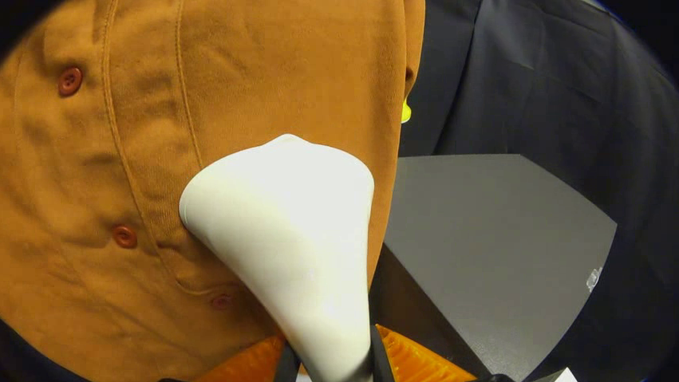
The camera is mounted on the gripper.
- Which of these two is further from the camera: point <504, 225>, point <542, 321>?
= point <504, 225>
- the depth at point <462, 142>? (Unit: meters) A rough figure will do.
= 0.96
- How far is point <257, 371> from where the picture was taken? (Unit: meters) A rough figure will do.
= 0.08
